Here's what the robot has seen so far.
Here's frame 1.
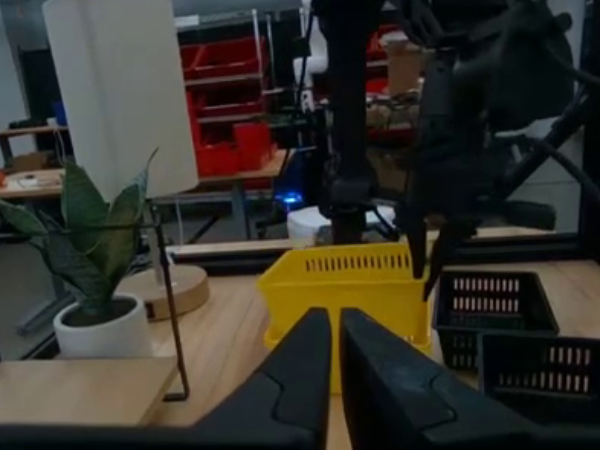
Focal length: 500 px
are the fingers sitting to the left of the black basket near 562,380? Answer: Yes.
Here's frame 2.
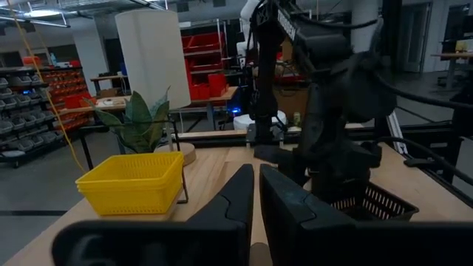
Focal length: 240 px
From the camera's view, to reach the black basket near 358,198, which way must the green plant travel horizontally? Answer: Right.
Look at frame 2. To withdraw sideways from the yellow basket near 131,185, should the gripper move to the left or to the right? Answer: Right.
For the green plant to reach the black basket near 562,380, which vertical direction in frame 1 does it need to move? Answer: Down.
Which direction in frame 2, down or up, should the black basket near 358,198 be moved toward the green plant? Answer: Up.
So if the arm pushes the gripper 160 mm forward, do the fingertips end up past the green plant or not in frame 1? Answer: No.
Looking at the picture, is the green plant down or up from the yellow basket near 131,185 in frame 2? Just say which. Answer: Up.
